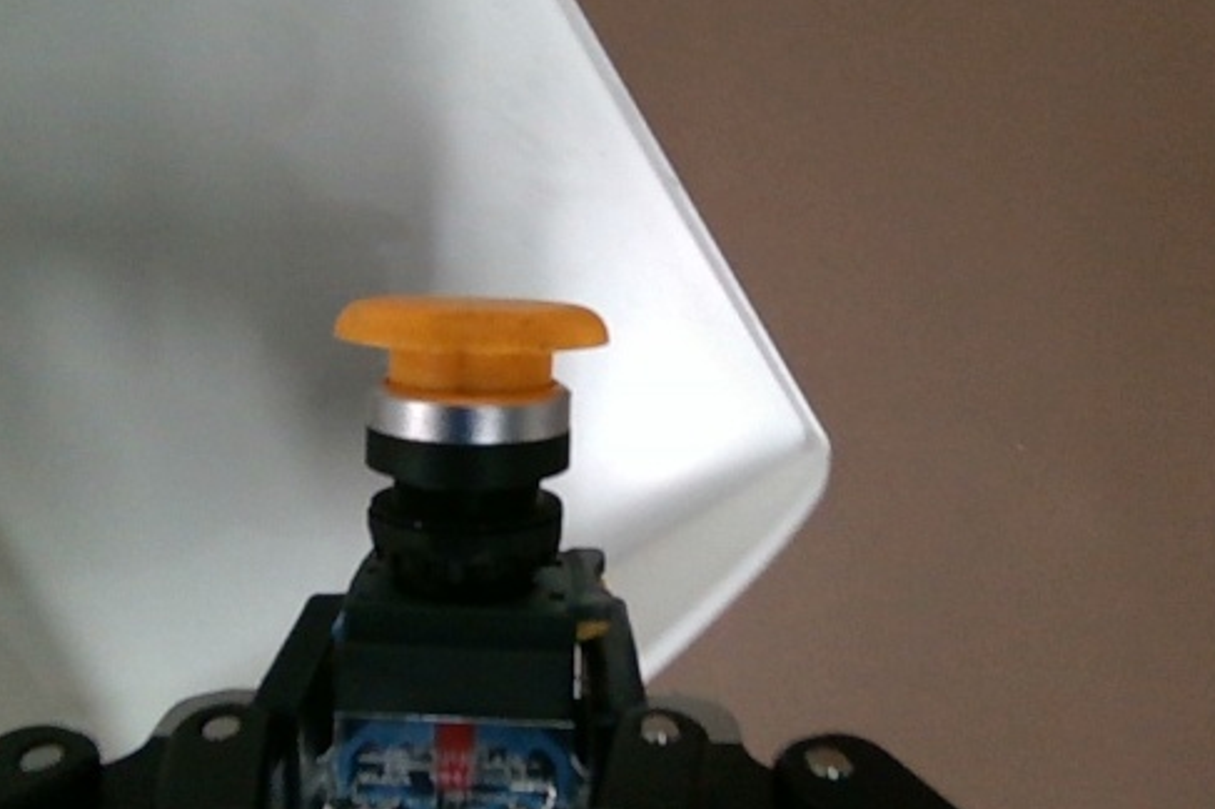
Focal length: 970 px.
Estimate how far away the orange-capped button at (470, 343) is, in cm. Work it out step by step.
Actual size ≈ 1.6 cm
Opposite edges: (469, 403), (472, 298)
Apparent size = sqrt((472 - 469)^2 + (403 - 298)^2) = 105 px
Depth = focal length * actual size / apparent size = 970 * 1.6 / 105 = 14.8 cm
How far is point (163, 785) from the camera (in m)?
0.106
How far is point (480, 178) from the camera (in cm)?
25.7
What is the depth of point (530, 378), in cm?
14.7
